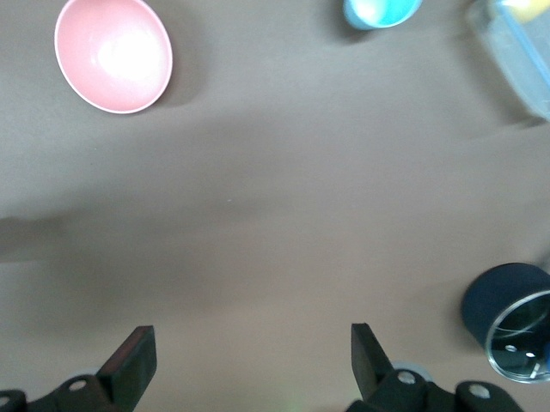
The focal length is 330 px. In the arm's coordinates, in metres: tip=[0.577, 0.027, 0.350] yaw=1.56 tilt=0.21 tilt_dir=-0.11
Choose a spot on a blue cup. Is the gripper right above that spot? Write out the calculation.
Blue cup: at (357, 13)
Where the gripper would land: (271, 174)
Gap right in the picture ≈ 0.103 m
Gap up in the picture ≈ 0.198 m
Picture right, in the arm's axes = (cos(yaw), sin(yaw)) = (cos(1.56), sin(1.56)) = (0.011, 1.000)
Picture up, in the arm's axes = (-sin(yaw), cos(yaw)) = (-1.000, 0.011)
Move = gap right · picture right + gap up · picture up = 0.103 · (0.011, 1.000) + 0.198 · (-1.000, 0.011) = (-0.197, 0.105) m
Goal = tip + move = (0.577, 0.027) + (-0.197, 0.105) = (0.380, 0.132) m
Distance to move = √((-0.197)² + 0.105²) = 0.223 m
Lined up (within 0.02 m)? 0.223 ≥ 0.02, so no
